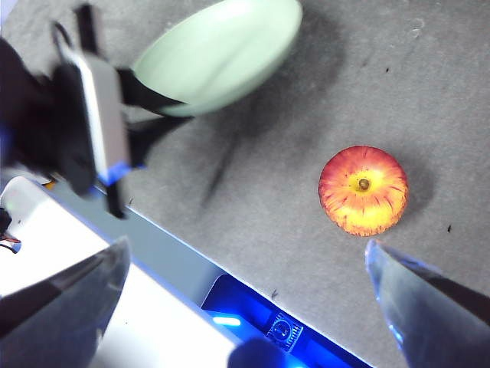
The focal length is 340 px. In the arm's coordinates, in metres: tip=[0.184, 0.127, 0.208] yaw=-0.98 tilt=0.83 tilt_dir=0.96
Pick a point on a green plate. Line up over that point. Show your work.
Green plate: at (222, 53)
Spot straight below the gripper: (332, 293)
Error right in the image ≈ -0.083 m
Error up in the image ≈ 0.237 m
Image right, in the arm's axes = (cos(yaw), sin(yaw)) = (cos(-0.98), sin(-0.98)) = (0.557, -0.830)
Image up, in the arm's axes = (-sin(yaw), cos(yaw)) = (0.830, 0.557)
Move = error right × image right + error up × image up = -0.083 × (0.557, -0.830) + 0.237 × (0.830, 0.557) = (0.150, 0.201) m
Goal = tip + move = (0.184, 0.127) + (0.150, 0.201) = (0.334, 0.328) m
Length of the move = √(0.150² + 0.201²) = 0.251 m
Lined up before the move (within 0.02 m)? 0.251 ≥ 0.02, so no
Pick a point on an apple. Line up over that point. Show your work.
Apple: at (363, 185)
Spot straight below the gripper: (332, 293)
Error right in the image ≈ 0.040 m
Error up in the image ≈ 0.074 m
Image right, in the arm's axes = (cos(yaw), sin(yaw)) = (cos(-0.98), sin(-0.98)) = (0.557, -0.830)
Image up, in the arm's axes = (-sin(yaw), cos(yaw)) = (0.830, 0.557)
Move = error right × image right + error up × image up = 0.040 × (0.557, -0.830) + 0.074 × (0.830, 0.557) = (0.084, 0.008) m
Goal = tip + move = (0.184, 0.127) + (0.084, 0.008) = (0.268, 0.135) m
Length of the move = √(0.084² + 0.008²) = 0.084 m
Lined up before the move (within 0.02 m)? 0.084 ≥ 0.02, so no
